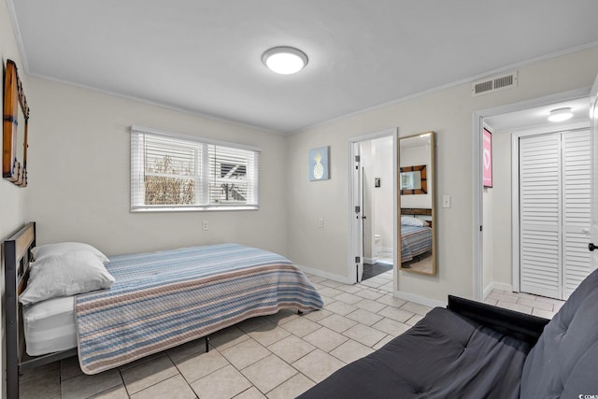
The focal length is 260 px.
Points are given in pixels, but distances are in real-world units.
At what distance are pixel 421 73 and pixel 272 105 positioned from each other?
1.80 metres

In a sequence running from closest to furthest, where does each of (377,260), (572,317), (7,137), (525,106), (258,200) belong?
1. (572,317)
2. (7,137)
3. (525,106)
4. (258,200)
5. (377,260)

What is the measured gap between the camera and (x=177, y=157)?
11.8 ft

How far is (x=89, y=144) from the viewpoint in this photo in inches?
115

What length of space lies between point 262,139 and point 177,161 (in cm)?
149

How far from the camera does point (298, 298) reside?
9.29ft

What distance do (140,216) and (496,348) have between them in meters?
3.55

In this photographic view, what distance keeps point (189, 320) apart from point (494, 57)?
348cm

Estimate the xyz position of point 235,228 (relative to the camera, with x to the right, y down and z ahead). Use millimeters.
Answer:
(-998, 458, 4180)

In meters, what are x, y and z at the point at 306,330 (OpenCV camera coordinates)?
(0.08, 1.26, 2.55)

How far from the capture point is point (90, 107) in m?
2.92

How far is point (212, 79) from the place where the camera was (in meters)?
2.78

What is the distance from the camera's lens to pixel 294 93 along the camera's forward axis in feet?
10.4

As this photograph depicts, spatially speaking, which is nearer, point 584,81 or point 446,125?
point 584,81

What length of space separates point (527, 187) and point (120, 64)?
4931mm

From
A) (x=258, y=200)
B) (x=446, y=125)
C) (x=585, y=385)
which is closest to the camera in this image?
(x=585, y=385)

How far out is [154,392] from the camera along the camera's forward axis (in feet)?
5.66

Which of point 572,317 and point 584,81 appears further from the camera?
point 584,81

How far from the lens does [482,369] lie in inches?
46.1

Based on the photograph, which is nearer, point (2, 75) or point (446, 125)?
point (2, 75)

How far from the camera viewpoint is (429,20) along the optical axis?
1.89 metres

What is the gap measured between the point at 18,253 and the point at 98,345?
0.74 meters

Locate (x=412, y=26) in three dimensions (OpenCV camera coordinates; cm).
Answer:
(84, -128, 196)
